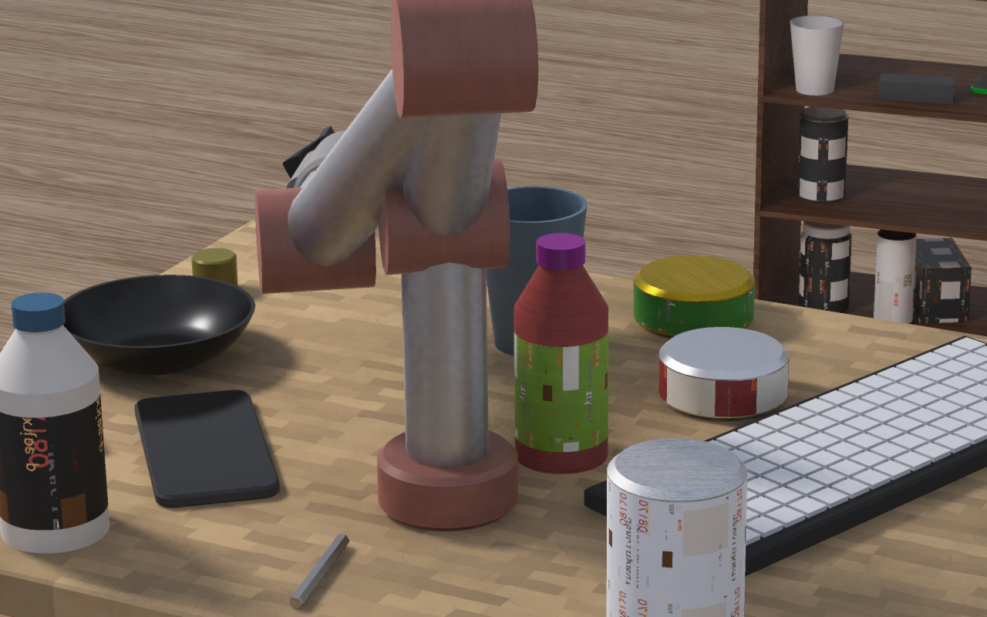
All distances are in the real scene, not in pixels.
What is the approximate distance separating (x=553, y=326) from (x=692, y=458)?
230 millimetres

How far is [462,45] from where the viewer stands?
4.577 feet

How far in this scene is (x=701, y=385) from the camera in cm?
174.5

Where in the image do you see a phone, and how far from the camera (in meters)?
(205,449), 1.704 meters

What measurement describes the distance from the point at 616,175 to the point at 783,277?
1.046m

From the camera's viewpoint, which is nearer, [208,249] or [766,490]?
[766,490]

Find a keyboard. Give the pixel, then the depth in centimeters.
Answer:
(857,450), 167.0 centimeters

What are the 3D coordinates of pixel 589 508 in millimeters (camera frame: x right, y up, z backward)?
(58, -121, -1636)

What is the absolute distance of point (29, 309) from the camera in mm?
1554

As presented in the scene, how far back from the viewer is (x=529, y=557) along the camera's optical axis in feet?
5.172

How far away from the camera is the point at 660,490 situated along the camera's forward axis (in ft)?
4.603

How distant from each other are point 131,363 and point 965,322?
2125 mm

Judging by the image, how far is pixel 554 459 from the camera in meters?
1.679

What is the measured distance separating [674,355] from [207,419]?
0.305 m

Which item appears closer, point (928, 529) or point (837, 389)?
point (928, 529)

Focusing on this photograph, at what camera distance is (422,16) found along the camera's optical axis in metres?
1.398

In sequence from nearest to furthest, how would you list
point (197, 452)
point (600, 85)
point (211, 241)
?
point (197, 452), point (211, 241), point (600, 85)

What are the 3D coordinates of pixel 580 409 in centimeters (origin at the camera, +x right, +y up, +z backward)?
(5.3, -6.2, -166.9)

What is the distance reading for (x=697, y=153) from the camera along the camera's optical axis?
196.20 inches
